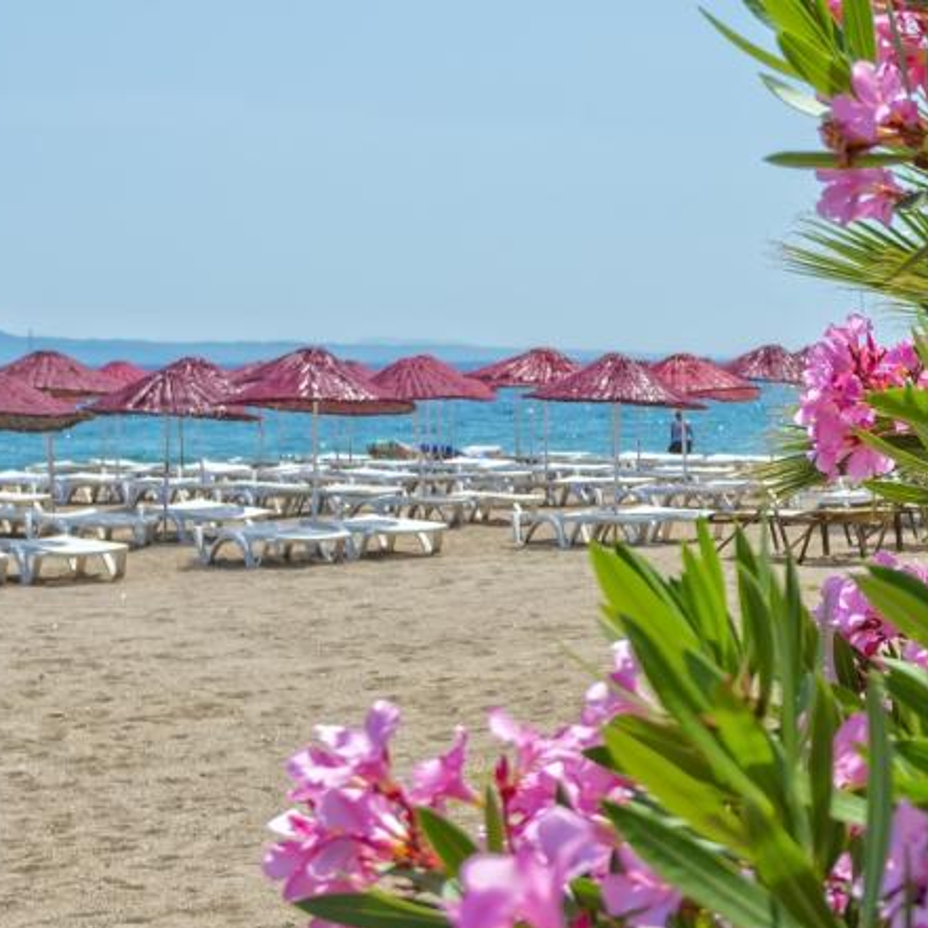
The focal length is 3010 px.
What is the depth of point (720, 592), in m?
1.649
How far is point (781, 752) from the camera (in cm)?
146.5
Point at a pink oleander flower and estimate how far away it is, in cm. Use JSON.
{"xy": [849, 396], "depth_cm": 218.9}
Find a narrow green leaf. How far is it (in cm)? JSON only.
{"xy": [379, 914], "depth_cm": 160.0}
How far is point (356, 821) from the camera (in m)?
1.640
